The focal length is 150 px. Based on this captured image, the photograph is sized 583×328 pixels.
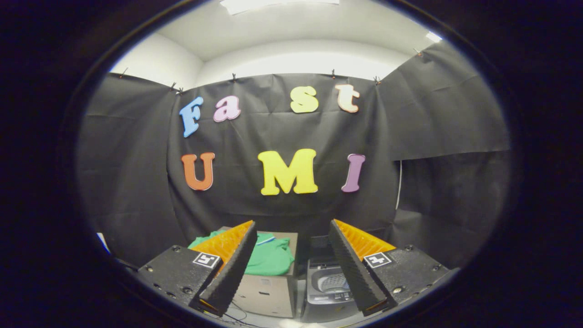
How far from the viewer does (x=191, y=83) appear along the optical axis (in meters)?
1.046

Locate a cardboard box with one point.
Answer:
(267,295)

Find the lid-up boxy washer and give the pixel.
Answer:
(328,292)

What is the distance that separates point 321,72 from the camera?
3.136ft

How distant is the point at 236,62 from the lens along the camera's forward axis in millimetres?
1031

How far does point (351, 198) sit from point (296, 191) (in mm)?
397

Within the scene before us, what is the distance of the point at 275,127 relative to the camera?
0.918m

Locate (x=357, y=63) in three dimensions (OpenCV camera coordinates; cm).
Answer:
(58.2, -111.3, 94.3)

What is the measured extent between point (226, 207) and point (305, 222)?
573mm

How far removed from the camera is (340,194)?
947mm

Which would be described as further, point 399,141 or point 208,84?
point 208,84

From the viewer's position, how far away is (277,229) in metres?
0.944

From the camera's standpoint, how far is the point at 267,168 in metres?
0.907

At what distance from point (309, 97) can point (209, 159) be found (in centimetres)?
86.8

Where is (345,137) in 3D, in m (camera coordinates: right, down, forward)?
(0.331, -0.216, 0.933)

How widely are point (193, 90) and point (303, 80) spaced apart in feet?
3.266

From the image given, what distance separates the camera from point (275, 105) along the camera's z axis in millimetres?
923
